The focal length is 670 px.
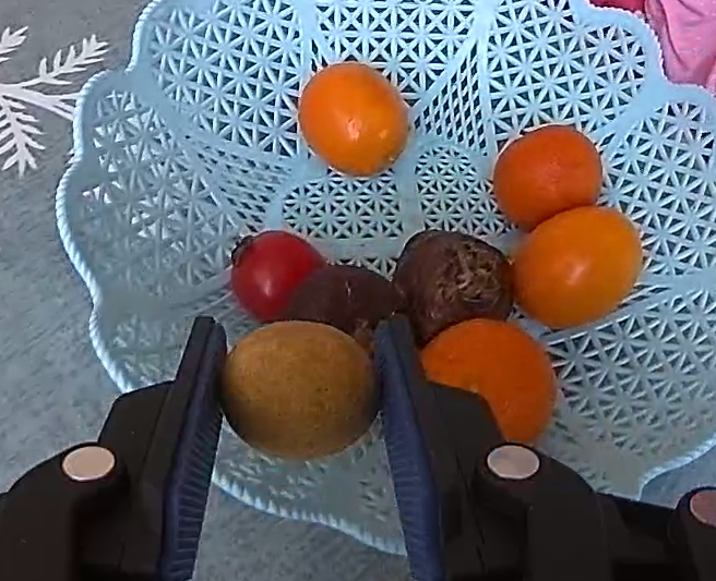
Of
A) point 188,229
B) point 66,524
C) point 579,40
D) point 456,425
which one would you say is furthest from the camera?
point 579,40

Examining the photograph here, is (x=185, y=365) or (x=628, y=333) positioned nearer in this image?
(x=185, y=365)

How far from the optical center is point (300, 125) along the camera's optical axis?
0.227 metres

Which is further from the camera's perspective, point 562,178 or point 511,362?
point 562,178

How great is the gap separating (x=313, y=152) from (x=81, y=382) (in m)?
0.117

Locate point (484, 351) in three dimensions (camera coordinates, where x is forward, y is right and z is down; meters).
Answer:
(0.171, 0.032, 0.016)

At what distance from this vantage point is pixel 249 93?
0.232 m

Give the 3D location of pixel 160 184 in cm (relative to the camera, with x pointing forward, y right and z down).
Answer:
(19.9, -6.1, -3.2)

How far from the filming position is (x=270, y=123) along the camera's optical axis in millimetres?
237

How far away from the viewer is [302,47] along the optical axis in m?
0.239

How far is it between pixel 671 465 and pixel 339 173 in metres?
0.150

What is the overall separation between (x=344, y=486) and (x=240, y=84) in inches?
5.70

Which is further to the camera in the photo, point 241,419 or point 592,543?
point 241,419

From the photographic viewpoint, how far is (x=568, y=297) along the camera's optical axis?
7.85 inches

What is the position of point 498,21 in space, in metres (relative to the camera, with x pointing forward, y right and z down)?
(0.246, 0.057, -0.104)

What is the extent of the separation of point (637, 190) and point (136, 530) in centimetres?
21.0

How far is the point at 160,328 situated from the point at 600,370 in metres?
0.133

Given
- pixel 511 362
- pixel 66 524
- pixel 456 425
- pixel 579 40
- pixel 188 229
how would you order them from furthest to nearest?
pixel 579 40
pixel 188 229
pixel 511 362
pixel 456 425
pixel 66 524

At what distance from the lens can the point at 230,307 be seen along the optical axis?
20.3 centimetres

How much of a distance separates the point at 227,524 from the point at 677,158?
0.190m

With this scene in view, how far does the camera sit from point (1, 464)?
173 mm

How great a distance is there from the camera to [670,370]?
0.613 ft

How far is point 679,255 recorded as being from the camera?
210 mm
